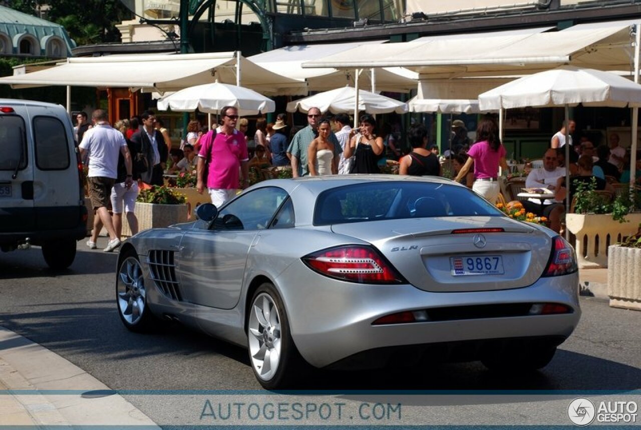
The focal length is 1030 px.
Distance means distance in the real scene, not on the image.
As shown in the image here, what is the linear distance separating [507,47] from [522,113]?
9.84m

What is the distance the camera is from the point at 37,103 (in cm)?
1219

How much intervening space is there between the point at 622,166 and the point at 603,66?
2.55 meters

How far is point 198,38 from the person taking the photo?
101 feet

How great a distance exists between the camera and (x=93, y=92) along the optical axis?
4522cm

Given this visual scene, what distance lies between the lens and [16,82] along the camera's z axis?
21.4m

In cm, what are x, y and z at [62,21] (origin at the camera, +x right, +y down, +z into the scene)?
(-1655, -1243, 6612)

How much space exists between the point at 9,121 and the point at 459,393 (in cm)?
739

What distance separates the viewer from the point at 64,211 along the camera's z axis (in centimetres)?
1228

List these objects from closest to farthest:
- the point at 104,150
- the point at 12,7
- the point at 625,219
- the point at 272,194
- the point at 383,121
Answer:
the point at 272,194
the point at 625,219
the point at 104,150
the point at 383,121
the point at 12,7

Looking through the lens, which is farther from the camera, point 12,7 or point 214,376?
point 12,7

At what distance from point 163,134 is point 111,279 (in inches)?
366

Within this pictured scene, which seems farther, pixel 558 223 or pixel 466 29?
pixel 466 29

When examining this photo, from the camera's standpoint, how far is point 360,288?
19.4 feet

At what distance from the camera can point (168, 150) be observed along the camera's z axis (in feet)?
68.3

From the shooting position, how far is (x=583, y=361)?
754 cm

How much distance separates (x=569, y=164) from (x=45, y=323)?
7251 mm

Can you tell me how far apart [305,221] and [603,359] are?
2.62 meters

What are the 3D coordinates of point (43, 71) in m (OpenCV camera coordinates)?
(-5.82, -3.01, 21.61)

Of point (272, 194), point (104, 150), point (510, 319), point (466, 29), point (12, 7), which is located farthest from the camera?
point (12, 7)

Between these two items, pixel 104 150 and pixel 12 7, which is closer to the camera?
pixel 104 150

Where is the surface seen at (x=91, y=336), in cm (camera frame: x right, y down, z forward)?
(-191, 101, 859)

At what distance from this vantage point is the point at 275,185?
7.34m
